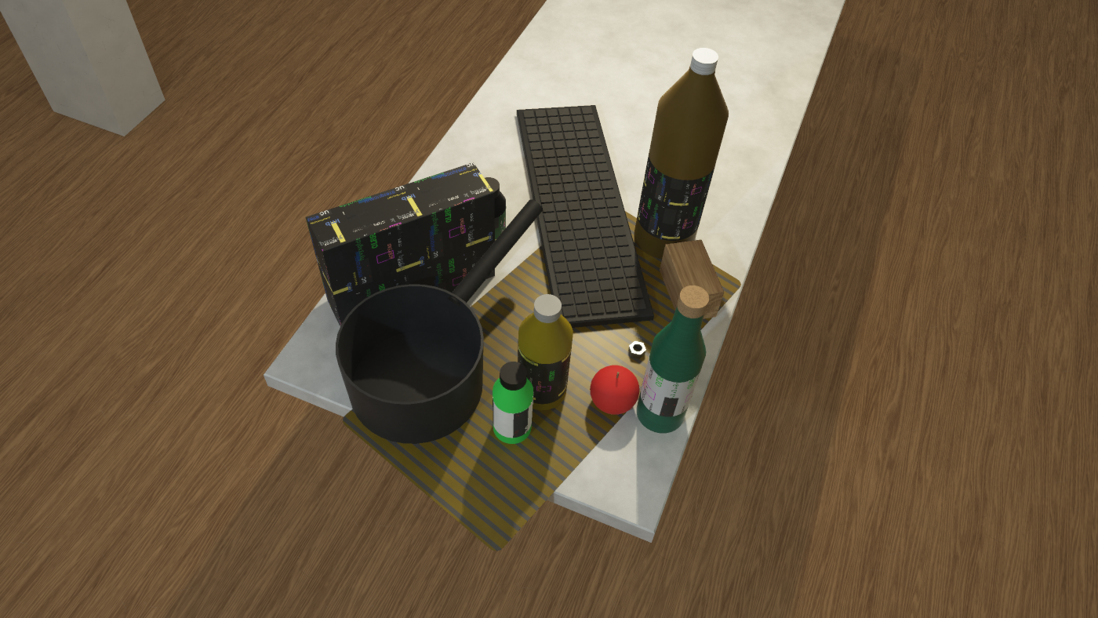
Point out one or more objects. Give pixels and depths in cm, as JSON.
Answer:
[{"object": "bottle", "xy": [512, 404], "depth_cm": 94.0}, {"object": "keyboard", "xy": [582, 218], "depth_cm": 122.0}]

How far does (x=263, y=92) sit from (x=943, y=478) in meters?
2.117

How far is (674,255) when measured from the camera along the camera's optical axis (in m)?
1.129

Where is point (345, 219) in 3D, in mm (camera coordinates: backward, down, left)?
(-998, -106, 241)

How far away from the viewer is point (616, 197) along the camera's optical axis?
124.9 cm

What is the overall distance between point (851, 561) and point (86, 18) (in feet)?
7.278

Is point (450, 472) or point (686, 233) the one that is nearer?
point (450, 472)

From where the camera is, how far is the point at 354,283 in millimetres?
1034

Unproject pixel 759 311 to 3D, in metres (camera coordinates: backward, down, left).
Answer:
(-2.110, 0.007, -0.527)

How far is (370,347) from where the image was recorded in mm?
1073

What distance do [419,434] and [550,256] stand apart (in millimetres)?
327

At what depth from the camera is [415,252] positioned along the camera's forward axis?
1048 mm

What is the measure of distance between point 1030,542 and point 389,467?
1362 mm

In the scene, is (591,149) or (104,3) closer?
(591,149)

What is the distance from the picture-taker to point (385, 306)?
3.411 ft

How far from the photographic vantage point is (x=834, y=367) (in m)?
2.017

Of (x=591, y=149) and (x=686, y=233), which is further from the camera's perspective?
(x=591, y=149)

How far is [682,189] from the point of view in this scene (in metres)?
1.088
